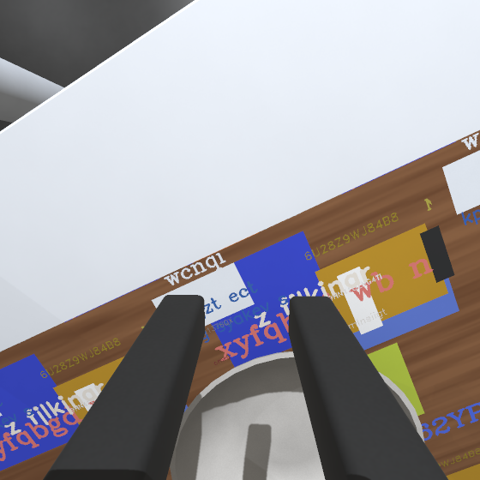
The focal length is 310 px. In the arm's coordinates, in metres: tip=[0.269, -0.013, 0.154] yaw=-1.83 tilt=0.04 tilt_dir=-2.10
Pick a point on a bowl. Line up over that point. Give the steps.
Bowl: at (255, 426)
Where the gripper would land: (242, 253)
Offset right in the picture ≈ 0.009 m
Offset up in the picture ≈ -0.115 m
Picture right, in the arm's axes = (cos(yaw), sin(yaw)) = (cos(-1.83), sin(-1.83)) = (-0.256, -0.967)
Picture up, in the arm's axes = (-sin(yaw), cos(yaw)) = (0.967, -0.256)
Move = offset right × picture right + offset up × picture up = 0.009 × (-0.256, -0.967) + (-0.115) × (0.967, -0.256) = (-0.114, 0.021) m
Goal = tip + move = (0.269, -0.013) + (-0.114, 0.021) = (0.155, 0.008) m
Distance to move = √((-0.114)² + 0.021²) = 0.116 m
Lined up before moving (within 0.02 m)? 0.116 ≥ 0.02, so no
